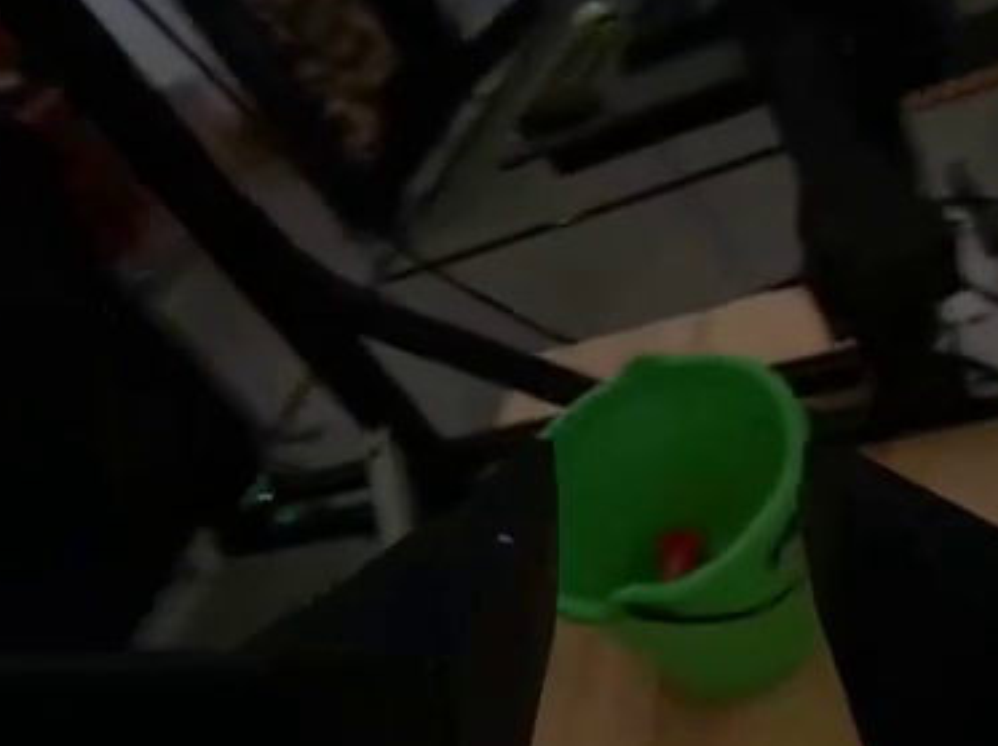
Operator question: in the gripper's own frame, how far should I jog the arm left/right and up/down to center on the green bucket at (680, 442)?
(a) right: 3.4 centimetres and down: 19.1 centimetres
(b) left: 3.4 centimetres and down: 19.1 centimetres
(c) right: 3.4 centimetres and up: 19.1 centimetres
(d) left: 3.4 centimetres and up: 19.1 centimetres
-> (a) right: 3.4 centimetres and down: 19.1 centimetres
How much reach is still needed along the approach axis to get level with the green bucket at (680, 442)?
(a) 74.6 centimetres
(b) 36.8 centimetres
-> (b) 36.8 centimetres
